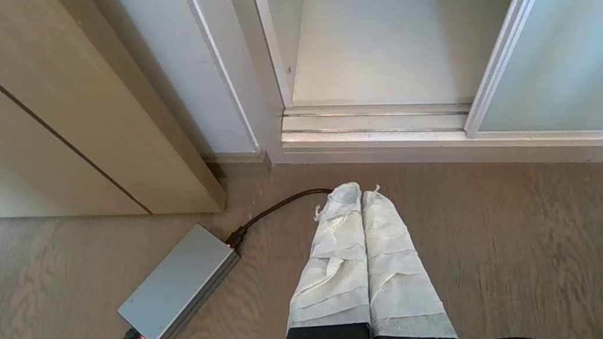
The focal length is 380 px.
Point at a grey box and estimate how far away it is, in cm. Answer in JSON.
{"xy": [164, 303], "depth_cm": 66.3}
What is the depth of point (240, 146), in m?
0.755
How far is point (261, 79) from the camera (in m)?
0.632
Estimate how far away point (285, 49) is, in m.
0.745
